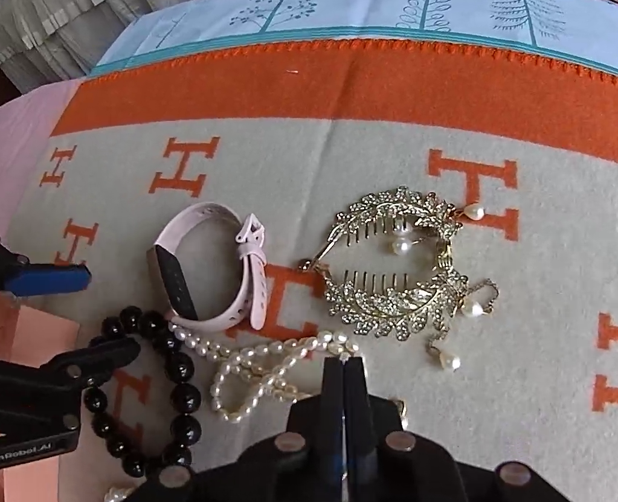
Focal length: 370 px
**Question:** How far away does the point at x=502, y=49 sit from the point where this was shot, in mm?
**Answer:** The depth of the point at x=502, y=49 is 189mm.

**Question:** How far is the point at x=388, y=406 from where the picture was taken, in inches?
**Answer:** From the viewpoint of this photo, the point at x=388, y=406 is 3.5in away.

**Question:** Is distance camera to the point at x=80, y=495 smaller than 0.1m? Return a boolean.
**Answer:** False

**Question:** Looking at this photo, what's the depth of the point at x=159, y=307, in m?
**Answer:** The estimated depth of the point at x=159, y=307 from the camera is 0.191m.

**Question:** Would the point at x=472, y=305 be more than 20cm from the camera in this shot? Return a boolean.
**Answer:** False

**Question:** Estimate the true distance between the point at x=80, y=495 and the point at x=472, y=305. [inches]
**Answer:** From the point at x=80, y=495 to the point at x=472, y=305 it is 10.1in.

